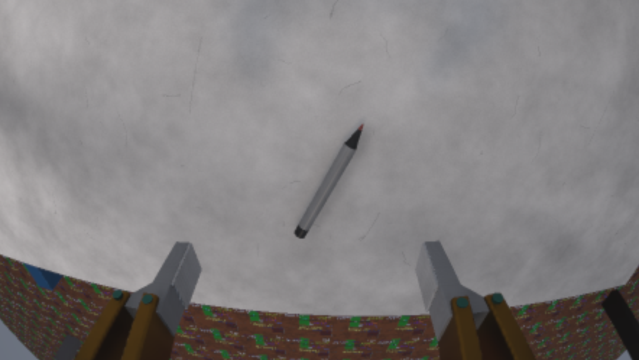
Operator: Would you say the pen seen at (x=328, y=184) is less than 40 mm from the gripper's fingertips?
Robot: No.
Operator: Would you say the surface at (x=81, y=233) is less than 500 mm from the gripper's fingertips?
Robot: Yes.
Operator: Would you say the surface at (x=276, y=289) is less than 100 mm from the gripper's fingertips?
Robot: No.
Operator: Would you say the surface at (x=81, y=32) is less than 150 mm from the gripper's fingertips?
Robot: No.
